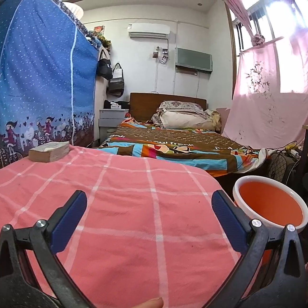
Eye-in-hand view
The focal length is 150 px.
The camera's distance to the blue fabric wardrobe at (39, 94) comes out to 65.7 centimeters.
The camera is separated from the thick book at (49, 151) by 32.1 centimeters.
Relative to the camera, the spot at pixel (266, 138) sits at a depth of 110.1 centimeters.
The distance from the blue fabric wardrobe at (39, 94) to the thick book at (49, 151) is 67.3 centimeters.
Measured in 3D, the distance from the spot at pixel (215, 173) to the spot at pixel (189, 181) is 46.7 centimeters.
Measured from the camera, the spot at pixel (111, 84) sits behind the spot at pixel (189, 181) by 202.8 centimeters.
The vector from the spot at pixel (163, 91) to the spot at pixel (113, 89) has a length of 93.7 centimeters.
